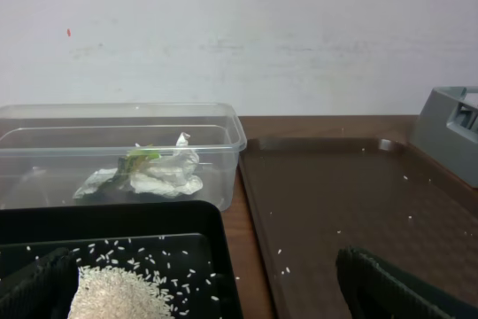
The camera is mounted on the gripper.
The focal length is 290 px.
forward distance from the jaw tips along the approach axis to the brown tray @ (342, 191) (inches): 10.6
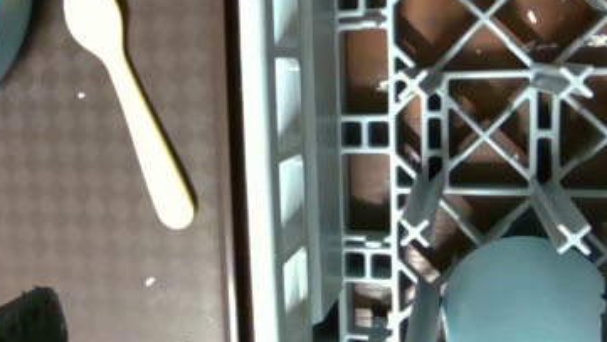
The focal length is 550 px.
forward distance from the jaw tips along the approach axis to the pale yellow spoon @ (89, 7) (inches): 9.4
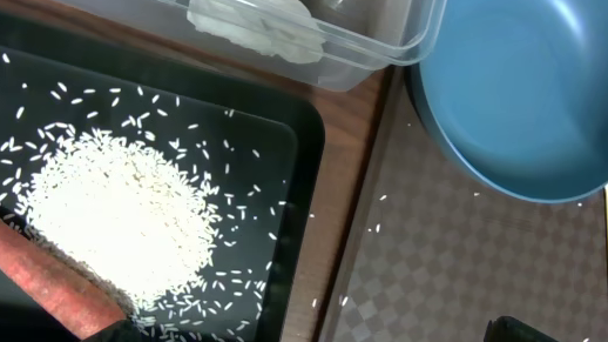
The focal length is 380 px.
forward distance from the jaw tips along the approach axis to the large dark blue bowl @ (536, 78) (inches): 10.4
